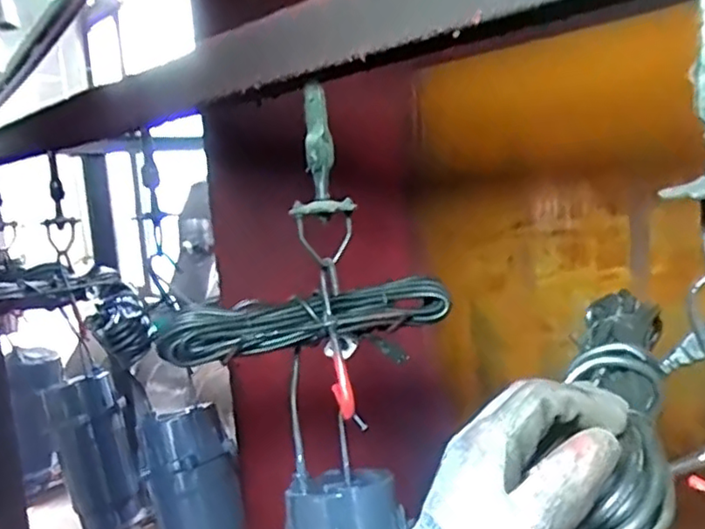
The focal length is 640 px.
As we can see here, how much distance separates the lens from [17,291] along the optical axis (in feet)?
4.021

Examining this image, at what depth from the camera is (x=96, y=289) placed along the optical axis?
53.31 inches

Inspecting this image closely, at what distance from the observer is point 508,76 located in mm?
1426

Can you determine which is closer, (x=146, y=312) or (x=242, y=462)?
(x=146, y=312)

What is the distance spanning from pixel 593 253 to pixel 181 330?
0.877m

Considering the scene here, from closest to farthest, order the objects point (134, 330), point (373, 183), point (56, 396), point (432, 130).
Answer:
point (134, 330) → point (56, 396) → point (432, 130) → point (373, 183)

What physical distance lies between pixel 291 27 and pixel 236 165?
0.750m

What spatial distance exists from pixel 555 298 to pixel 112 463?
99.3 cm

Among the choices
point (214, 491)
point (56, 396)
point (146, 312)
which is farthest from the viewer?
point (56, 396)

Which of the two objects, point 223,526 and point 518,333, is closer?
point 223,526

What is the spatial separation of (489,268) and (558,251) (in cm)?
17.2

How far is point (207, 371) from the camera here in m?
2.841

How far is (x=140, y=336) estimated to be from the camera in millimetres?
855

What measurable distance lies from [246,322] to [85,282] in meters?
0.723

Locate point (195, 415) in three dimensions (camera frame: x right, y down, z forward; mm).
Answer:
(-256, 247, 1041)

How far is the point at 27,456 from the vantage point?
149.4 cm

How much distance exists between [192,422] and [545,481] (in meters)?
0.824

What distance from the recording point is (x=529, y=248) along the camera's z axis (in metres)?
1.396

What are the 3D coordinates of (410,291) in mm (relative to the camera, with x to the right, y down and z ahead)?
(73, 35, 806)

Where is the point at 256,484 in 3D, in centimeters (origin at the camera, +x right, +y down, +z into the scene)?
(-20.6, 47.0, 136.1)

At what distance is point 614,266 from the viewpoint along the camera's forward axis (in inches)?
49.14

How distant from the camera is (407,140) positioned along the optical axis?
1643mm

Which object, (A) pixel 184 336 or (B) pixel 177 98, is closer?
(A) pixel 184 336
